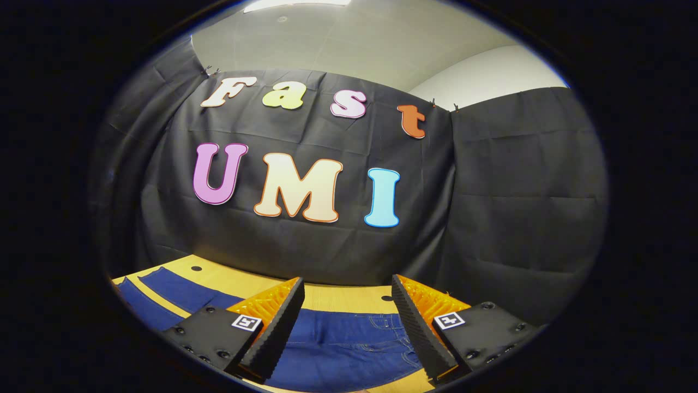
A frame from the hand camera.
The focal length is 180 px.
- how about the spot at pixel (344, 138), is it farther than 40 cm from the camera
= yes
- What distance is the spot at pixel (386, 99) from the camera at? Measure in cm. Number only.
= 89.5
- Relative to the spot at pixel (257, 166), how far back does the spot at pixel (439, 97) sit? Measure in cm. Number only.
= 57.4
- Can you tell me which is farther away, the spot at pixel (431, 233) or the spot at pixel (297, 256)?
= spot at pixel (431, 233)
